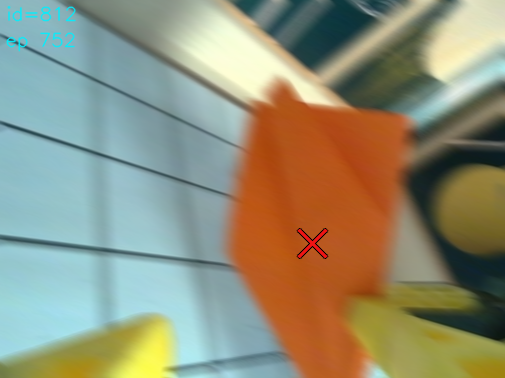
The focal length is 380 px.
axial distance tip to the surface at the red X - 10.6 centimeters
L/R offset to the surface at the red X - right 2.0 centimeters
